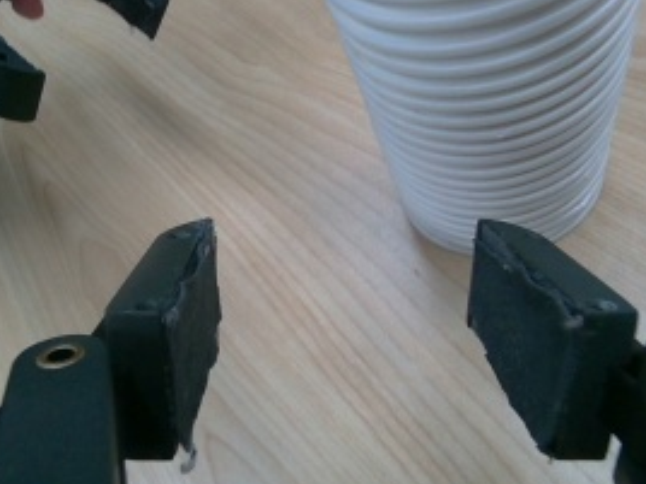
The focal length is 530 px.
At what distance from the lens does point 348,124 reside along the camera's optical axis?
0.781ft

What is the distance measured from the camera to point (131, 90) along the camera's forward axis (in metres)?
0.31

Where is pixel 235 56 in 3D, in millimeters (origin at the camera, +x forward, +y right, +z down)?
(290, -50, -104)

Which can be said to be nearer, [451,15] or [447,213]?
[451,15]

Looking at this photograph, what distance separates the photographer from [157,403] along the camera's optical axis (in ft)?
0.23

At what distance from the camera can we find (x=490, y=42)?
0.11m

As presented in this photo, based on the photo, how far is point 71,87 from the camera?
0.33m

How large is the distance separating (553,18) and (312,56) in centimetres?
17.9

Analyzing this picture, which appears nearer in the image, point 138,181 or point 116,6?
point 116,6

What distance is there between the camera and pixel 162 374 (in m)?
0.07

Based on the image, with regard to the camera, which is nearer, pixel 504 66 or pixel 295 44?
pixel 504 66

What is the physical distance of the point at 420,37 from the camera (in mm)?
110

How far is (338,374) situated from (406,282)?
0.04 meters

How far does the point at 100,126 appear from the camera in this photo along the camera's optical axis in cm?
30.1

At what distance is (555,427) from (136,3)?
219 millimetres

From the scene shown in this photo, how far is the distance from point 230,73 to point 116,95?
0.260 feet

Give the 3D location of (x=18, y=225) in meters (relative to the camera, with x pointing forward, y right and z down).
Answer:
(0.282, -0.169, -0.009)

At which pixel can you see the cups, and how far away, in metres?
(492, 87), 0.117 metres
